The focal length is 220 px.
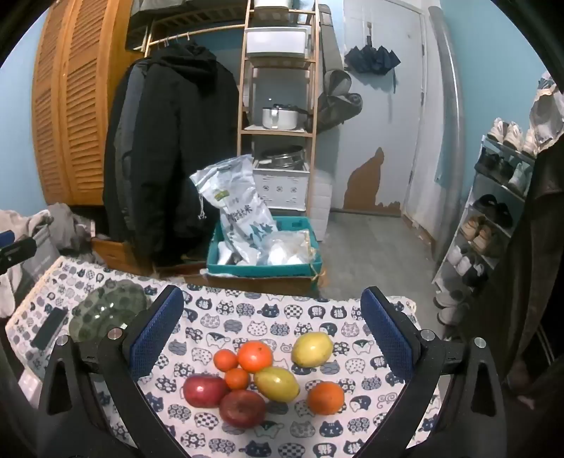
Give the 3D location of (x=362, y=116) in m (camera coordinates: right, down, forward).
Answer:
(0.668, -0.823, 1.362)

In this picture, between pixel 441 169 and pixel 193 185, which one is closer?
pixel 193 185

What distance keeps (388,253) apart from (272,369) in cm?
125.5

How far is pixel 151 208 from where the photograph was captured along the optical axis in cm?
65.0

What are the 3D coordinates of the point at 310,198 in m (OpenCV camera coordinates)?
(0.149, -0.119, 0.854)

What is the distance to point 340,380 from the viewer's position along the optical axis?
0.326m

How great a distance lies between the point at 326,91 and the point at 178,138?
23.42 inches

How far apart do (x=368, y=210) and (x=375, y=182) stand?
259 millimetres

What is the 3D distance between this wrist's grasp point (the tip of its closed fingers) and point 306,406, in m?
0.322

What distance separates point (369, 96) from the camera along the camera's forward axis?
1271 mm

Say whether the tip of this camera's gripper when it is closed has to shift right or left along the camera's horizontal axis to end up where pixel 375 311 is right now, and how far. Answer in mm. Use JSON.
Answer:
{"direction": "right", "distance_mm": 45}

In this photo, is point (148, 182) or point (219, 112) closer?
point (148, 182)

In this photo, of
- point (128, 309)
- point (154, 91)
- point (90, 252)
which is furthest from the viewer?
point (90, 252)

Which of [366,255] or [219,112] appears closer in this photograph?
[219,112]

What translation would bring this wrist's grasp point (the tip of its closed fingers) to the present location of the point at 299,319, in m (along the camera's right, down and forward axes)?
(0.057, 0.163, 0.315)

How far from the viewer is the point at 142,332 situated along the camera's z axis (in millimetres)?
68

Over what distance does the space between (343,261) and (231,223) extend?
799 millimetres

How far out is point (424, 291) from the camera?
974 millimetres

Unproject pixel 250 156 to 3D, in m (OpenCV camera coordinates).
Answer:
(-0.073, -0.238, 0.701)

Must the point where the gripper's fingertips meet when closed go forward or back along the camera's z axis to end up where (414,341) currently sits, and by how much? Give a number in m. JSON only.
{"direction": "back", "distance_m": 0.072}

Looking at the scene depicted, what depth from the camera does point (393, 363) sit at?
0.209ft

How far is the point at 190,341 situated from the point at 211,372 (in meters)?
0.078

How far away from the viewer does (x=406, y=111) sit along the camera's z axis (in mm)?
1293

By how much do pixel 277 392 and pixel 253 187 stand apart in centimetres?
62.2

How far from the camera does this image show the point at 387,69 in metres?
1.033

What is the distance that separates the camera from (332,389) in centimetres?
27.3

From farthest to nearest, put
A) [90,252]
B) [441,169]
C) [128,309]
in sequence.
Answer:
1. [441,169]
2. [90,252]
3. [128,309]
